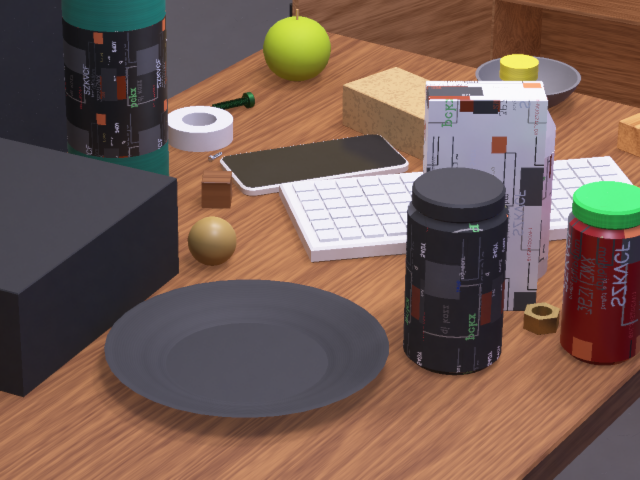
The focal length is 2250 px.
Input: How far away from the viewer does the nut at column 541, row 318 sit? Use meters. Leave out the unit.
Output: 1.72
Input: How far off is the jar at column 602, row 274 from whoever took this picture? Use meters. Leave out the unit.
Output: 1.65
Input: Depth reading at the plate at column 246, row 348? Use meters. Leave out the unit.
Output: 1.69
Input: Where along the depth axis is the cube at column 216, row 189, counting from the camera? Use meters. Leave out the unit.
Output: 1.92
